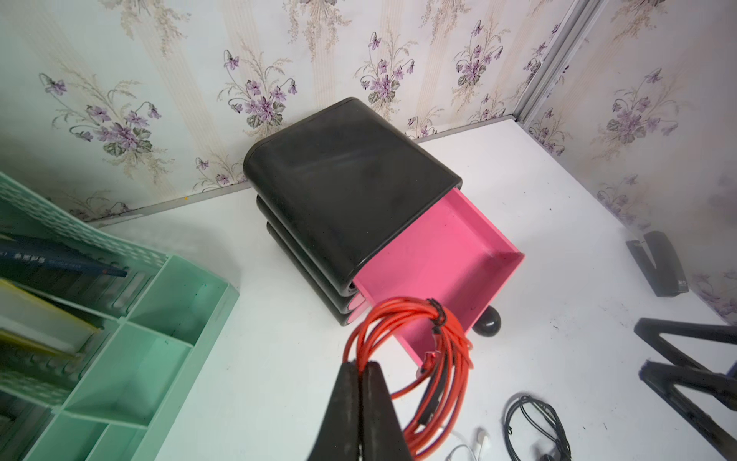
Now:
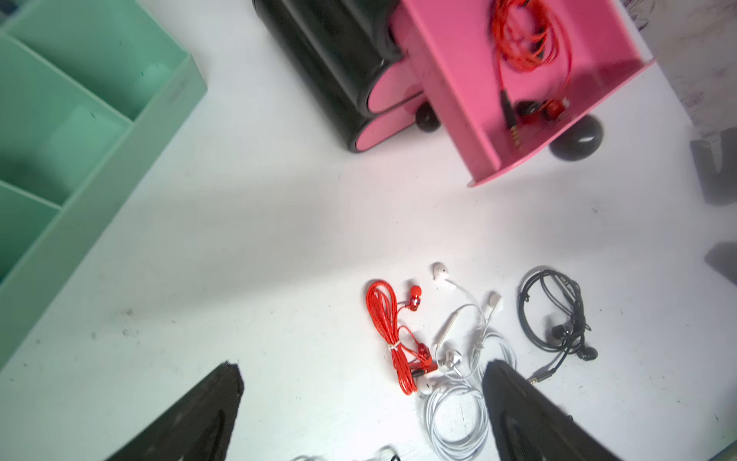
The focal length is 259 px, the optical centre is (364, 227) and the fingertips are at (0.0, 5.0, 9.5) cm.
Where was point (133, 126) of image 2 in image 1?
[194, 348]
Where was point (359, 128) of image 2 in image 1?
[344, 315]
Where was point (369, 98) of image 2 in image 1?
[346, 307]
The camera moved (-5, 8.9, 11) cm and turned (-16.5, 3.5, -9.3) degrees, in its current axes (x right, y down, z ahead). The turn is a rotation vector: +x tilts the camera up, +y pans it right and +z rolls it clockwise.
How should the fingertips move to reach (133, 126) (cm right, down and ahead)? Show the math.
In image 1: (194, 348)
Lens distortion: small, but non-square pixels can throw off triangulation
Estimated depth ≈ 21.5 cm
Right of the camera ≈ -19.2 cm
Down from the camera ≈ -7.9 cm
From the fingertips = (right, down, depth) - fingertips = (-19.2, -7.9, 21.5) - (0.0, 5.0, 9.5) = (-19.2, -12.9, 12.0) cm
Is that point where the fingertips would close? no
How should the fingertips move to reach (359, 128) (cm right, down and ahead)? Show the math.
In image 1: (344, 315)
Lens distortion: small, but non-square pixels can throw off triangulation
Estimated depth ≈ 24.4 cm
Right of the camera ≈ -0.5 cm
Down from the camera ≈ -8.8 cm
From the fingertips = (right, down, depth) - fingertips = (-0.5, -8.8, 24.4) - (0.0, 5.0, 9.5) = (-0.5, -13.8, 14.9) cm
Is that point where the fingertips would close? no
